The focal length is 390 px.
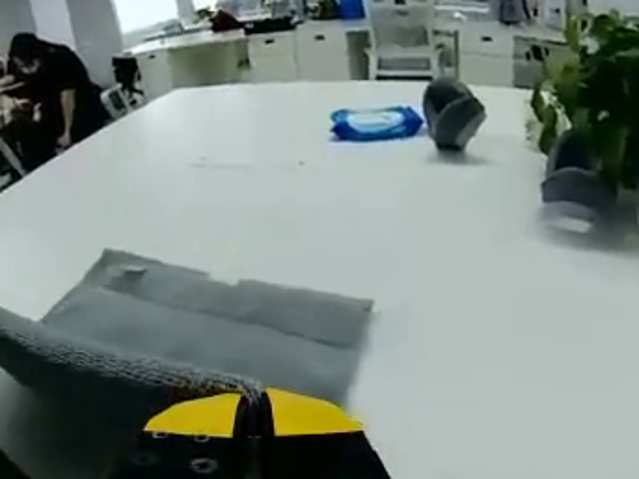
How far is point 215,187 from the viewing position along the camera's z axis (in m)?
0.611

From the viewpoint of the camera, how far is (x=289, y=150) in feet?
2.323

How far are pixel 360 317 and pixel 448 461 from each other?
163 millimetres

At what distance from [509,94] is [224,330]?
990mm

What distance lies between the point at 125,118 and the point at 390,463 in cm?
116.3

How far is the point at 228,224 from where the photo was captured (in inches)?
20.27

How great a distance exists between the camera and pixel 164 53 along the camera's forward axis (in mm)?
2889

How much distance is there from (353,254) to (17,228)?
576 millimetres

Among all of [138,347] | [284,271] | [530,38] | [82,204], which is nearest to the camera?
[138,347]

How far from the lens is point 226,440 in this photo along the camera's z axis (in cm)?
7.8

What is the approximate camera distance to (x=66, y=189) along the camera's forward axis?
2.185ft

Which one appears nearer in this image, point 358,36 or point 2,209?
point 2,209

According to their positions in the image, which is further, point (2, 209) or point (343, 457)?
point (2, 209)

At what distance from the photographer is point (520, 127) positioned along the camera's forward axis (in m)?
0.743

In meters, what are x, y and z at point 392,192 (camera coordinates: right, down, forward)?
(0.105, -0.065, 0.556)

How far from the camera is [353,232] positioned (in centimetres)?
48.5

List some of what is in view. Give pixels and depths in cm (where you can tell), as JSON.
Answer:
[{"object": "potted plant", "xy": [632, 90]}, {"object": "blue packet", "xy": [377, 122], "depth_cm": 73.3}]

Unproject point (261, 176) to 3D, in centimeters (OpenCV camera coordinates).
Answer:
(-9.3, -10.3, 62.8)
